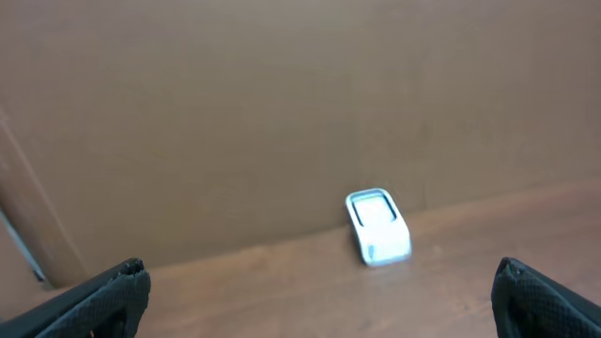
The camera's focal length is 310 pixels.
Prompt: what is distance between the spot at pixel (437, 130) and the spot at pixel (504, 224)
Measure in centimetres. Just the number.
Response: 22.7

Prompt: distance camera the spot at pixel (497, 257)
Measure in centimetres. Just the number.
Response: 51.8

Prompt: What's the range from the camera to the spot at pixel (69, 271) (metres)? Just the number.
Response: 0.660

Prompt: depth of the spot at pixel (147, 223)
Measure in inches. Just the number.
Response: 25.1

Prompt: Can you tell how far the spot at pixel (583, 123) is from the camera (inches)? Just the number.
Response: 25.9

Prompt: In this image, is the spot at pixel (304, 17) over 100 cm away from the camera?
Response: no

